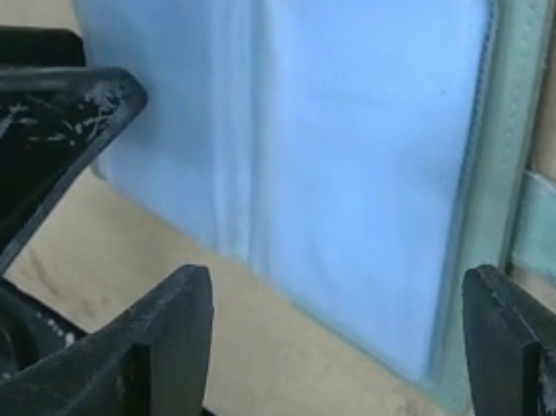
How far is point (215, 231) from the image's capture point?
0.752ft

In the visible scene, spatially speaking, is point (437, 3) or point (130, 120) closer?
point (437, 3)

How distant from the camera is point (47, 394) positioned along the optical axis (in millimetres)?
89

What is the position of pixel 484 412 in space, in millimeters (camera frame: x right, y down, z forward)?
(33, 33, 124)

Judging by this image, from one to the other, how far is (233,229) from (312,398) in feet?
0.18

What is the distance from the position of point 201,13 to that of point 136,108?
0.04 metres

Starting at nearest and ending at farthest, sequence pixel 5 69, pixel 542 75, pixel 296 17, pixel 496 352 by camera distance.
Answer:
pixel 496 352 → pixel 542 75 → pixel 296 17 → pixel 5 69

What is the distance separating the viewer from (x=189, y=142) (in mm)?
222

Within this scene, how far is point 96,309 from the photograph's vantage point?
0.33 m

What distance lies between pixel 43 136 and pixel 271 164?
0.06 m

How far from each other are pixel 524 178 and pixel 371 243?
43mm

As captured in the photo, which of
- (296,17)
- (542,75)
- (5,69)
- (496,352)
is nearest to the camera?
(496,352)

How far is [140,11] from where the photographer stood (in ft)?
0.71

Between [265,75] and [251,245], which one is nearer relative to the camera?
[265,75]

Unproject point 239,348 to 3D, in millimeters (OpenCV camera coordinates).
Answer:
(-12, 45, 255)

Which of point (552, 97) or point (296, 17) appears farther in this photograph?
point (296, 17)

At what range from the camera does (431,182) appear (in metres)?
0.16

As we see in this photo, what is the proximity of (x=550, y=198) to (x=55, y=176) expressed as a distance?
0.13m

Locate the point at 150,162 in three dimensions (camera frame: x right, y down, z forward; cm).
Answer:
(-3.7, -1.4, 24.0)

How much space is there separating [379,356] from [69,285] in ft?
0.60

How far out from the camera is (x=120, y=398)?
9.0cm

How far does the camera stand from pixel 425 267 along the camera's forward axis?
17.2 centimetres

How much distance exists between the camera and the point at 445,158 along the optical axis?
15.7 cm
